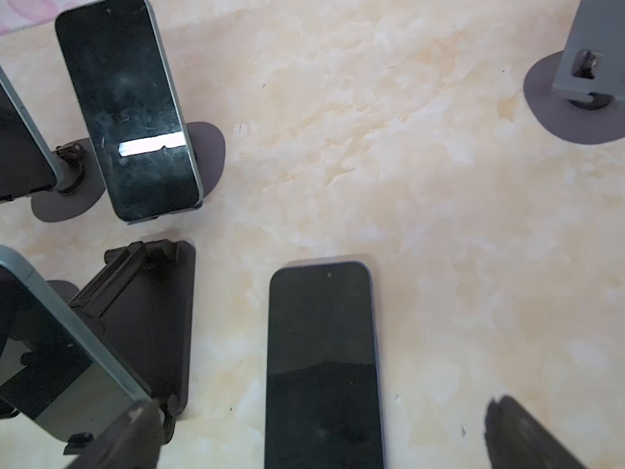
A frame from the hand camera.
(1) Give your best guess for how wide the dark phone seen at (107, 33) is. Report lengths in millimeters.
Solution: 71mm
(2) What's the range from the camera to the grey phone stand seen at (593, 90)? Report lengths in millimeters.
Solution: 245mm
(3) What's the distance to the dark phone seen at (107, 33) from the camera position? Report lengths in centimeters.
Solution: 26.9cm
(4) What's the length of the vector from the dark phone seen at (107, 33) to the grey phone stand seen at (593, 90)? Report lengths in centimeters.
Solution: 32.6cm
